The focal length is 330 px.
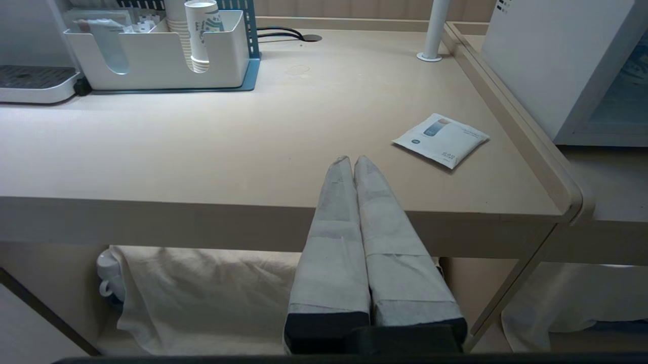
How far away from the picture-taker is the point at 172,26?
1.997 feet

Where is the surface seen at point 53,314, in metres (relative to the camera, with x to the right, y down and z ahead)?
(-0.575, 0.267, 0.703)

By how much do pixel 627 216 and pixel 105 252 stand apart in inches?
36.46

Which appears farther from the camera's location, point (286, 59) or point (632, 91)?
point (286, 59)

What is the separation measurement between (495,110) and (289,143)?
0.364 metres

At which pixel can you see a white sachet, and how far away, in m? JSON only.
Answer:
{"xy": [441, 139], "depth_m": 0.509}

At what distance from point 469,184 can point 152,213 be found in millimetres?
415

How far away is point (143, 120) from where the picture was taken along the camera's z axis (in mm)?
551

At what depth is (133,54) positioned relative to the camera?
577 millimetres

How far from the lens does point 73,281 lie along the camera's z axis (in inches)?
27.65

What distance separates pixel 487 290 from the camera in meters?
0.587

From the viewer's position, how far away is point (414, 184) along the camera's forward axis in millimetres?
439

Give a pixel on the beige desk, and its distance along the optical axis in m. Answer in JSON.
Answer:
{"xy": [228, 152], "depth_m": 0.489}

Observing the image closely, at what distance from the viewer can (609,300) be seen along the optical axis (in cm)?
72.2

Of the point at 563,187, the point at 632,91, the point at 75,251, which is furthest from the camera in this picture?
the point at 75,251

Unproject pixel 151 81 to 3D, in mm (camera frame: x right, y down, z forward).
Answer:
(-321, -197, 612)

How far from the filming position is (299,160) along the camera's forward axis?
1.561ft

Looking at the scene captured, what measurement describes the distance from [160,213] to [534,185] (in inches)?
19.32

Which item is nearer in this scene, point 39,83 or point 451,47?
point 39,83
